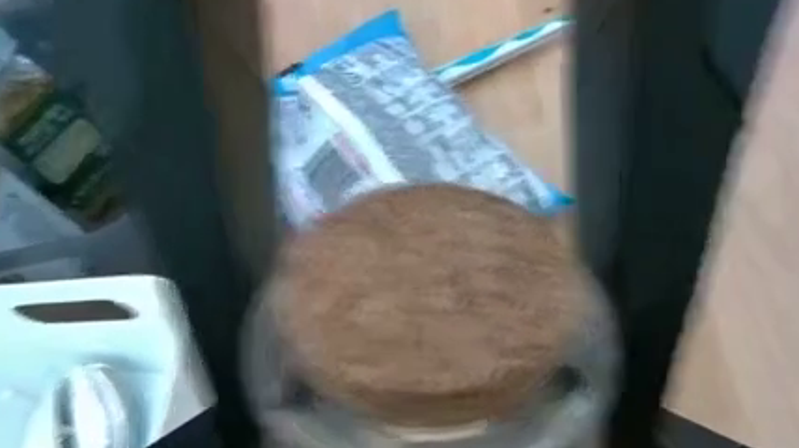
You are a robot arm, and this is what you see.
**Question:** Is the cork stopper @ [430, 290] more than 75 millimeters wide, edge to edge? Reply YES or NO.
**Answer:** NO

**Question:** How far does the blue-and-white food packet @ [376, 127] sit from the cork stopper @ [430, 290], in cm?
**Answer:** 22.2

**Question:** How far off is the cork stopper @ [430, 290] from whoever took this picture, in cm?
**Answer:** 6.0

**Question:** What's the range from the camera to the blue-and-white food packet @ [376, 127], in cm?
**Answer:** 27.0

